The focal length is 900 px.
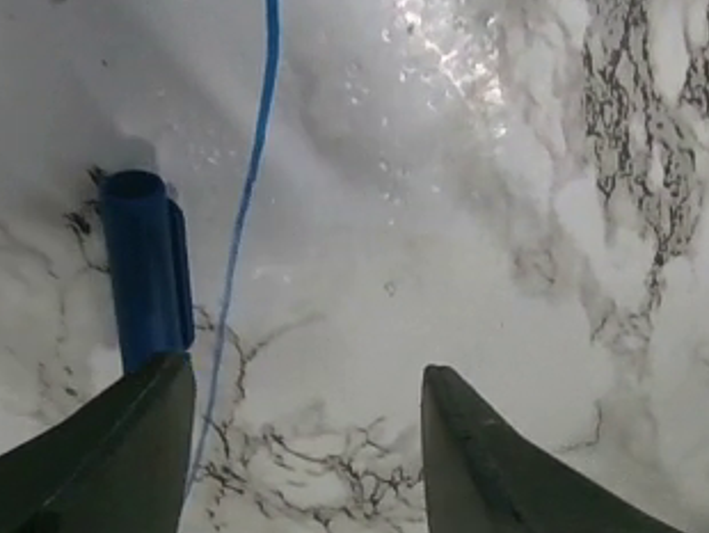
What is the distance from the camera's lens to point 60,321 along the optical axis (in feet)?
0.546

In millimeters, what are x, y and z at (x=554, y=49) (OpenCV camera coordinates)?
(37, -40, 167)

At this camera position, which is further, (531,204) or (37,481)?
(531,204)

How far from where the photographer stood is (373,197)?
0.569 ft

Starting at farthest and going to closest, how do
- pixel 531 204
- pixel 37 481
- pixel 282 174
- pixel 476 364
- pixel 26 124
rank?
1. pixel 476 364
2. pixel 531 204
3. pixel 282 174
4. pixel 26 124
5. pixel 37 481

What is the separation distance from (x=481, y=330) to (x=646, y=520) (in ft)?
0.401

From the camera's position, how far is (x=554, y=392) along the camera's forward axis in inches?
8.99

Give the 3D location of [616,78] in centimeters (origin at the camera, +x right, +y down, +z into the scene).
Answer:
(5.1, -3.7, 17.6)

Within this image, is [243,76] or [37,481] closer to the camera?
[37,481]

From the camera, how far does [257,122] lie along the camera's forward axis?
15.6cm

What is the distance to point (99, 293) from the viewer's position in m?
0.166

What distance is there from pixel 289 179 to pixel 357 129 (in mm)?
16

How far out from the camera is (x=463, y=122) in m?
0.170

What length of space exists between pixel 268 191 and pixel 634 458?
0.498 feet

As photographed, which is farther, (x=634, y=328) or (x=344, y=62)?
(x=634, y=328)

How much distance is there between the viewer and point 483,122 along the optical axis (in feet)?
0.563

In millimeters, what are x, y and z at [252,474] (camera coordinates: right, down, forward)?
(-24, 49, 209)

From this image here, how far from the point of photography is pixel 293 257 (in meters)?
0.176

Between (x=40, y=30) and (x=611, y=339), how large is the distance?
152mm

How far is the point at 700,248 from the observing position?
0.702 ft

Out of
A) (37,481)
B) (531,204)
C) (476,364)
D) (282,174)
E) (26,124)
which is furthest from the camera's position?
(476,364)

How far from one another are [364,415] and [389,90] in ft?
0.270

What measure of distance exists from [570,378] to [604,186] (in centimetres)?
5.8
